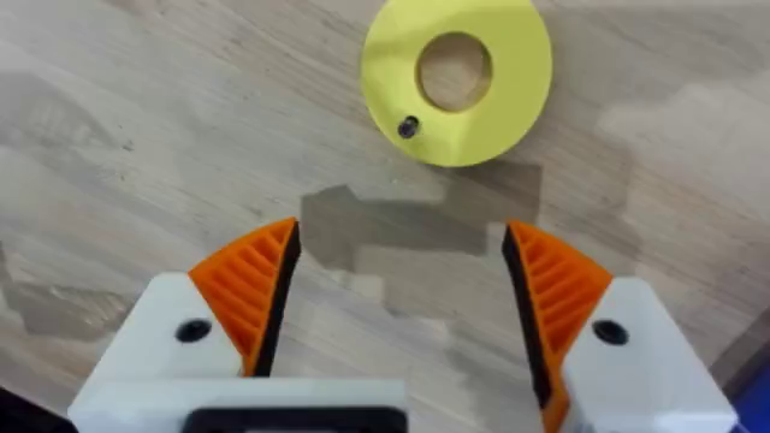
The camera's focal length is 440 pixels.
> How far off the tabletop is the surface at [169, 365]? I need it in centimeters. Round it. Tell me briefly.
Relative to the tabletop, the height of the surface at [169, 365] is 15 centimetres.
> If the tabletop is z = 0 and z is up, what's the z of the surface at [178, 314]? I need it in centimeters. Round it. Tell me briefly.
The surface at [178, 314] is 14 centimetres above the tabletop.
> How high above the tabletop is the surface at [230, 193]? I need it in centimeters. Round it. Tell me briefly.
Measured up from the tabletop, the surface at [230, 193] is at 0 centimetres.
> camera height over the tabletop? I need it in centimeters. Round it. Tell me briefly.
The camera is 24 centimetres above the tabletop.
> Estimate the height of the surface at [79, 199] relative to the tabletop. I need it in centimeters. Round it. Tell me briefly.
Relative to the tabletop, the height of the surface at [79, 199] is 0 centimetres.
